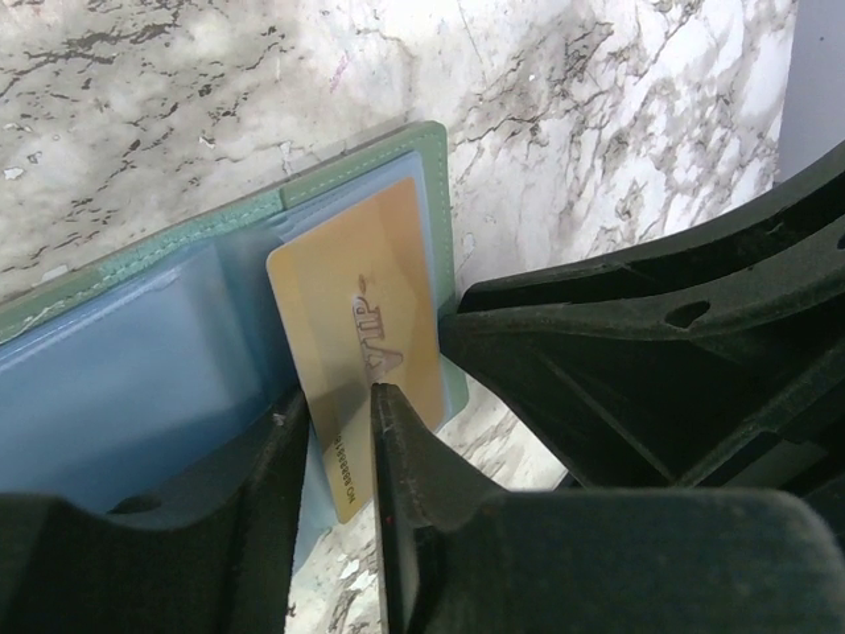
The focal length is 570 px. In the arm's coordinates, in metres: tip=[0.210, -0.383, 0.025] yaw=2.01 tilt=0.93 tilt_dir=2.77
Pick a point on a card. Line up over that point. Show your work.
Card: pixel (347, 271)
Spot straight below the gripper: (339, 395)
Gap right in the image ≈ 0.003 m
Gap up in the image ≈ 0.032 m
Image right, in the arm's axes = (cos(yaw), sin(yaw)) = (cos(2.01), sin(2.01)) = (-0.425, 0.905)
Image up, in the arm's axes = (-sin(yaw), cos(yaw)) = (-0.905, -0.425)
Move = gap right × image right + gap up × image up = 0.003 × (-0.425, 0.905) + 0.032 × (-0.905, -0.425) = (-0.030, -0.011) m
Target = tip + move = (0.210, -0.383) + (-0.030, -0.011) = (0.180, -0.394) m
Distance to move = √((-0.030)² + (-0.011)²) = 0.032 m
Lined up before the move (within 0.02 m)? 0.032 ≥ 0.02, so no
